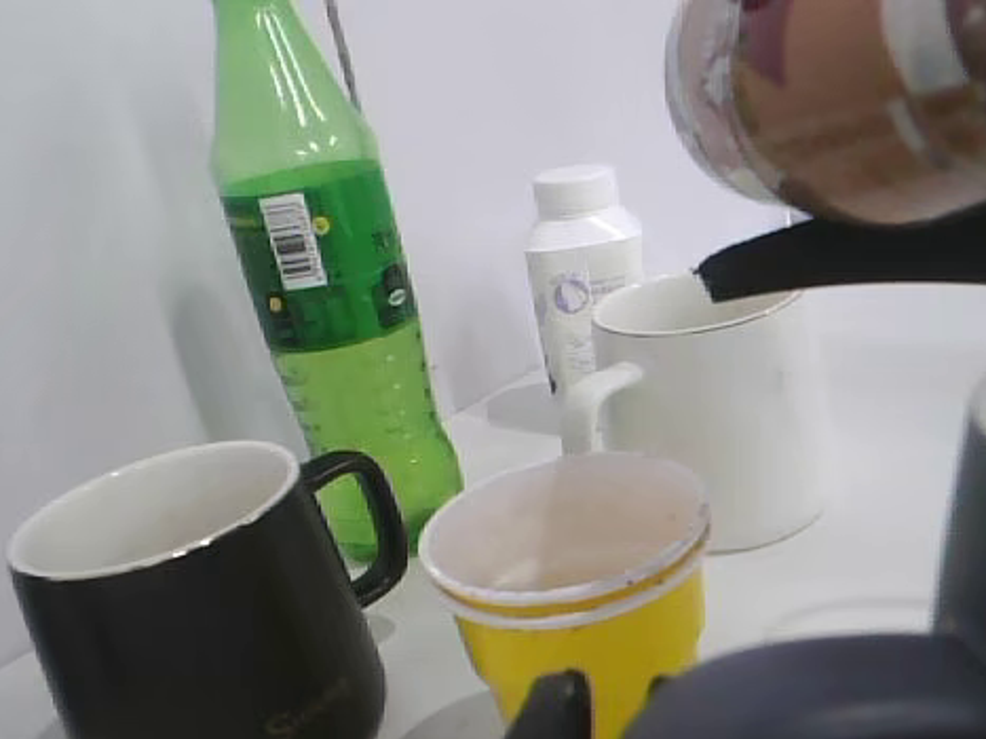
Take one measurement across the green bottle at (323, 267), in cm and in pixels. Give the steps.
Physical size ≈ 6.0 cm
Edge pixels: (247, 287), (402, 247)
Size in the image = √((402 − 247)² + (287 − 247)²) = 160 px
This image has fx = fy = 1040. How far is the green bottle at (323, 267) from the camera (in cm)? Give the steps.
Distance = focal length × physical size ÷ size in the image = 1040 × 6.0 ÷ 160 = 39.0 cm
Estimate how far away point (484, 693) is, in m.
0.336
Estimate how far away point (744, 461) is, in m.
0.384
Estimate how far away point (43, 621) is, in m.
0.279
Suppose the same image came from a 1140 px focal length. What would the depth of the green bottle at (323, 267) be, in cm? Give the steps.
Distance = focal length × physical size ÷ size in the image = 1140 × 6.0 ÷ 160 = 42.8 cm
